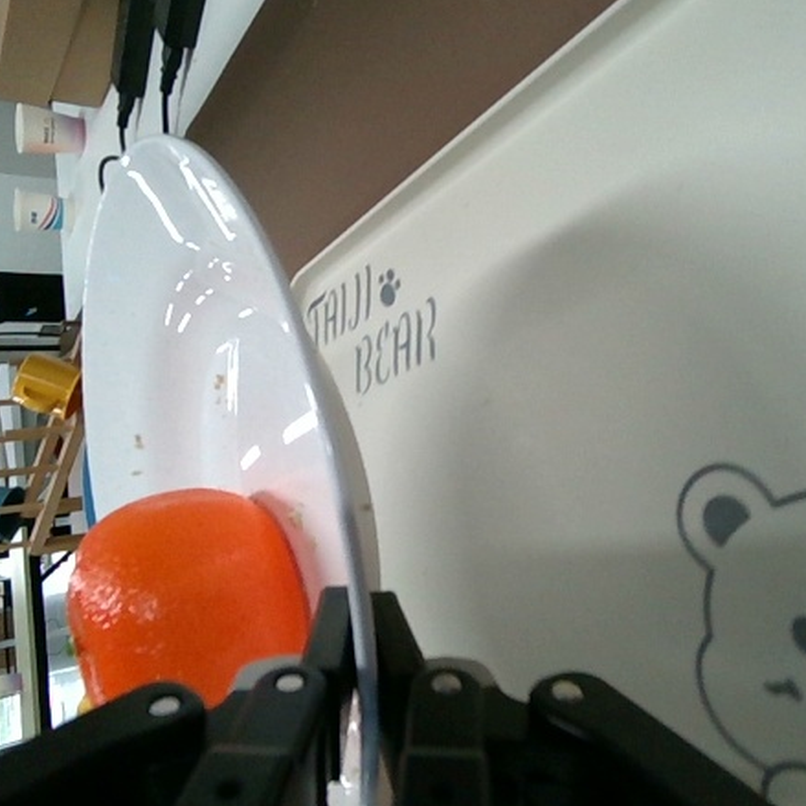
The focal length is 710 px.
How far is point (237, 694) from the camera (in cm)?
12.1
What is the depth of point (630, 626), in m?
0.244
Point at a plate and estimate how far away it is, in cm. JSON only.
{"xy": [206, 393], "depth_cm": 24.8}
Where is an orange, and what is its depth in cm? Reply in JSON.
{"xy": [186, 586], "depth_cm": 18.9}
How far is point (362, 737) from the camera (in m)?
0.126
